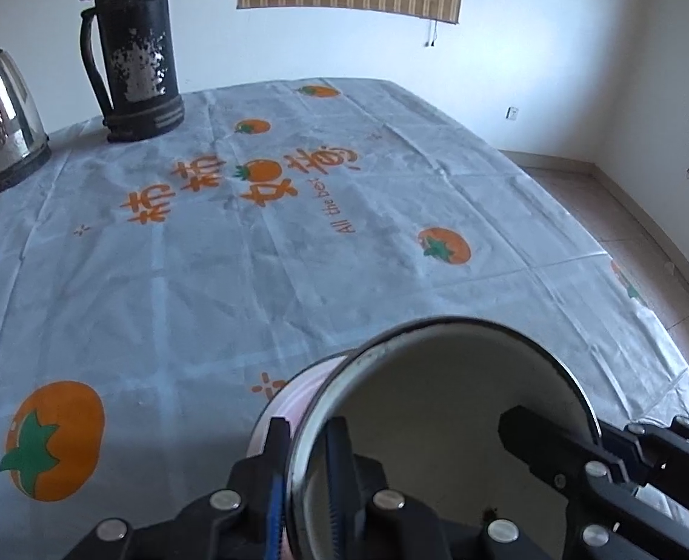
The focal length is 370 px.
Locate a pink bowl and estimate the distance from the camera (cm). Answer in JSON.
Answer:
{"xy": [296, 390], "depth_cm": 15.9}

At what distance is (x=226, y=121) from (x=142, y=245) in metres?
0.311

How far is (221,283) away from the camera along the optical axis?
282mm

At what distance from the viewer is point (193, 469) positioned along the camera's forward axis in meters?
0.178

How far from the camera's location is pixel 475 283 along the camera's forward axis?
0.316 m

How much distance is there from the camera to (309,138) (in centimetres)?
49.0

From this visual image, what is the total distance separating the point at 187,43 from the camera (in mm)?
1371

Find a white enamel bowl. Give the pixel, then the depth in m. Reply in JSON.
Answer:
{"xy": [446, 405], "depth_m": 0.136}

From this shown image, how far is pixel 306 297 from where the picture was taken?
0.280 metres

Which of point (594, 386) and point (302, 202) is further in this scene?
point (302, 202)

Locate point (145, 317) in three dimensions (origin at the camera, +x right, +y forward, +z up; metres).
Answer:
(-0.150, 0.251, -0.025)

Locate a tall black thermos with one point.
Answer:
(134, 36)

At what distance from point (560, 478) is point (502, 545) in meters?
0.053

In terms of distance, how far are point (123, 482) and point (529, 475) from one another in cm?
21.3

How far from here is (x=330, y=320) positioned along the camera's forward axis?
0.878 ft

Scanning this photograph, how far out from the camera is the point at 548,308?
0.307m

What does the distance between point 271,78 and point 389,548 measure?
196.4cm

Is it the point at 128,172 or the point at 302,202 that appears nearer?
the point at 302,202

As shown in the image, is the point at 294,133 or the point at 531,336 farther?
the point at 294,133

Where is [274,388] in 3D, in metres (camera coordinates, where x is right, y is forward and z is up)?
(-0.044, 0.224, -0.068)
